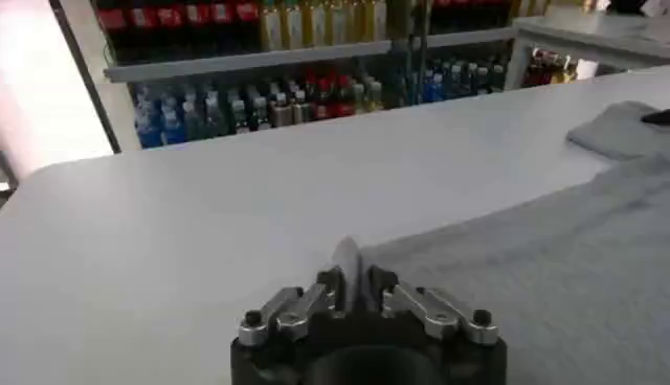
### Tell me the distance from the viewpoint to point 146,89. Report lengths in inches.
About 41.7 inches

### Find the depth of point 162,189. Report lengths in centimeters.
About 28.8 centimeters

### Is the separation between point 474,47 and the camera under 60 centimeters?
Nope

